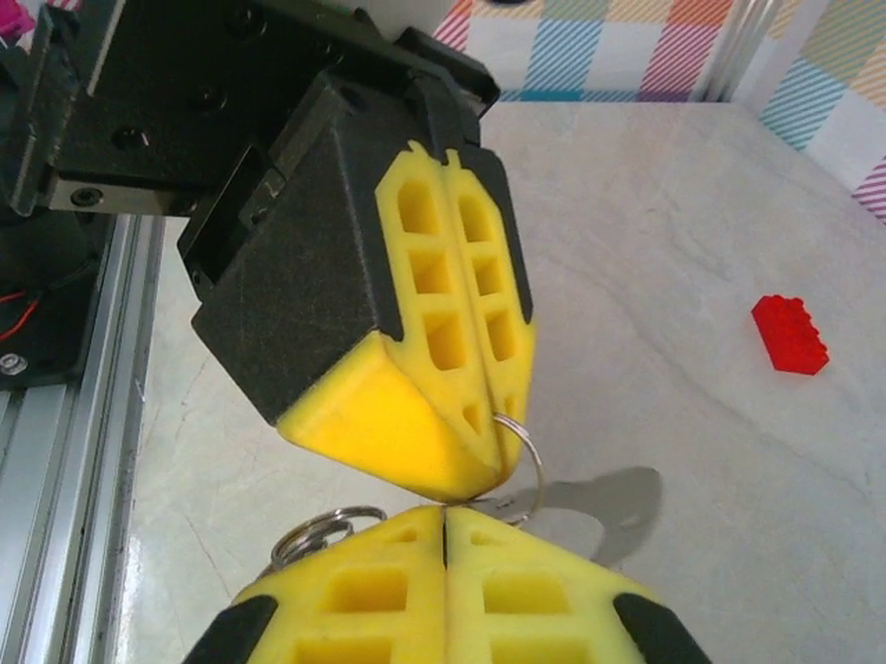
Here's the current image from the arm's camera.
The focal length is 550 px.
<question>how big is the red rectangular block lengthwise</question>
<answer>3in.</answer>
